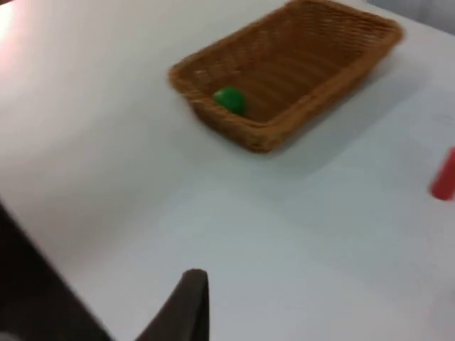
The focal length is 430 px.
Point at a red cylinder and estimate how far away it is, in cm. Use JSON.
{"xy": [444, 177], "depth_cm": 46.8}
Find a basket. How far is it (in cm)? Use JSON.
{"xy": [284, 128], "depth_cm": 50.0}
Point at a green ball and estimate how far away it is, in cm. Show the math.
Location: (229, 99)
Opposite edges: (218, 90), (245, 108)
Span in the image = √((245 − 218)² + (108 − 90)²) = 32 px
True span ≈ 4.2 cm
Distance = focal length × true span ÷ span in the image = 430 × 4.2 ÷ 32 = 56.4 cm
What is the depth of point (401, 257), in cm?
43.7
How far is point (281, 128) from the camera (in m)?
0.492
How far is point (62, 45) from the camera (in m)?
0.742
